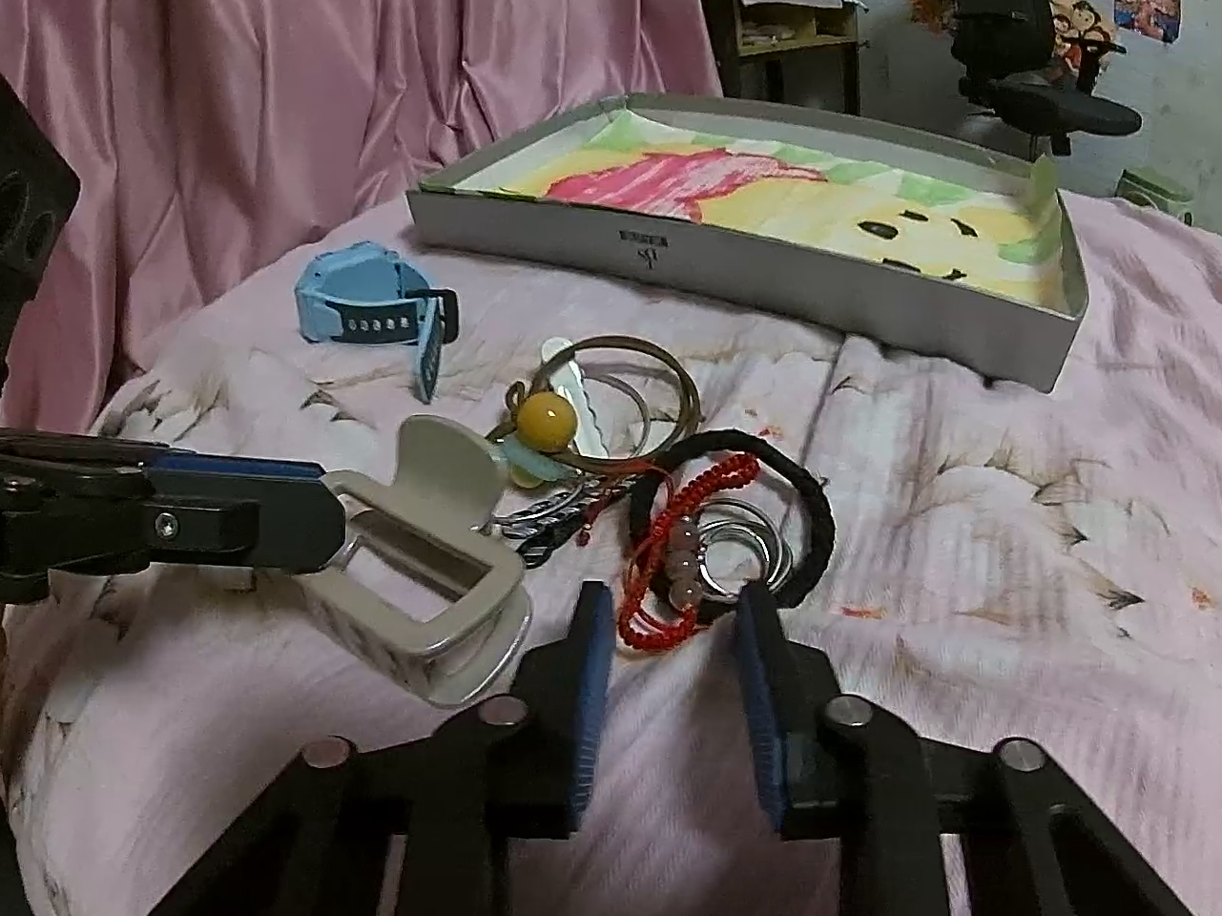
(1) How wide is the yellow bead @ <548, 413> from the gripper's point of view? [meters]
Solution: Around 0.018 m, I'd say.
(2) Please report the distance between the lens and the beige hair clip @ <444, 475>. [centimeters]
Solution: Depth: 12.8 cm.
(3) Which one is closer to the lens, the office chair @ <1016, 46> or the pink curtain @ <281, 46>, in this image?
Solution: The pink curtain is closest.
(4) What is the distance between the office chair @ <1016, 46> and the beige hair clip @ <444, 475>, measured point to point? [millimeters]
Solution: Around 1809 mm, point to point.
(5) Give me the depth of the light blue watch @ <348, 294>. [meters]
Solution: Looks like 0.225 m.
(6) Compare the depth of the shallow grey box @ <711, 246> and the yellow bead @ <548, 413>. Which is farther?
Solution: The shallow grey box is the more distant one.
